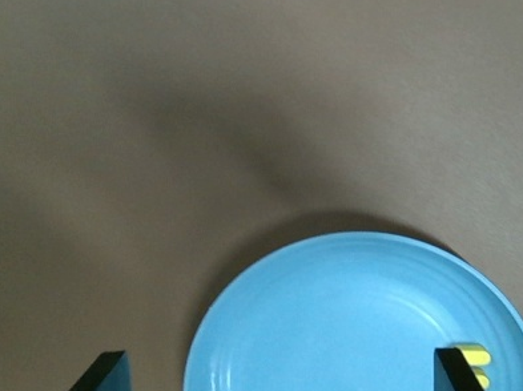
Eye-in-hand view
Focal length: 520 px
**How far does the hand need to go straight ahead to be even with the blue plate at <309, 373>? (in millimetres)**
126 millimetres

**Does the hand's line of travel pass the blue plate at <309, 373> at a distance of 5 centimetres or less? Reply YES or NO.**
NO

